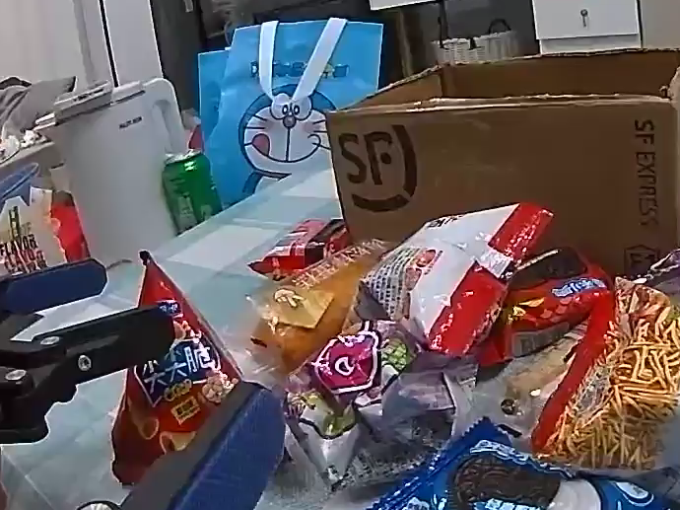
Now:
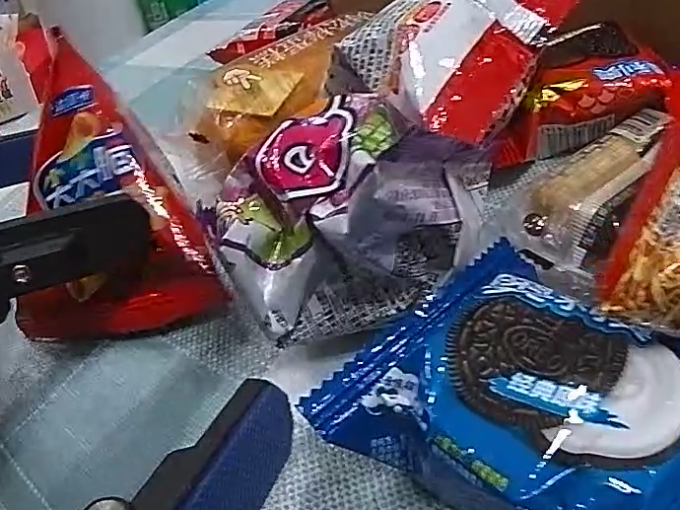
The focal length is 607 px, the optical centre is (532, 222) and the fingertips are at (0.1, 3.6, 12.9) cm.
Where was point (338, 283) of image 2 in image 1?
[373, 448]
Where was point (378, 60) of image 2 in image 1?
[393, 293]
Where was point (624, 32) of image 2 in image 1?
[577, 253]
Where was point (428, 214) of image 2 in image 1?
[432, 403]
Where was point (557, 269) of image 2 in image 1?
[523, 436]
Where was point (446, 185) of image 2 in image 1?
[444, 384]
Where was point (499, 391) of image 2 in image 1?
[479, 509]
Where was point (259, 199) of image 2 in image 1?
[317, 392]
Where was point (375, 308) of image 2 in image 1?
[399, 465]
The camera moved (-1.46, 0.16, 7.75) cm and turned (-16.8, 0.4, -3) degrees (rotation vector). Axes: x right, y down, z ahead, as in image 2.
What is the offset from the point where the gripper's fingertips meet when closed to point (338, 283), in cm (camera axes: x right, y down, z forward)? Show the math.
In image 1: (373, 448)
Lens distortion: too large to triangulate
Depth by eye ~ 14.7 cm
Right of the camera ~ -4.9 cm
Down from the camera ~ 1.5 cm
Offset = (right, down, depth) - fingertips = (-4.9, 1.5, 14.7) - (0.1, 3.6, 12.9) = (-5.0, -2.1, 1.8) cm
Would the fingertips close on that exact spot? no
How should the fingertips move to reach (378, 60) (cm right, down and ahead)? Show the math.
In image 1: (393, 293)
Lens distortion: too large to triangulate
Depth by eye ~ 17.4 cm
Right of the camera ~ -4.6 cm
Down from the camera ~ -4.9 cm
Offset = (right, down, depth) - fingertips = (-4.6, -4.9, 17.4) - (0.1, 3.6, 12.9) = (-4.7, -8.5, 4.5) cm
Would the fingertips close on that exact spot? no
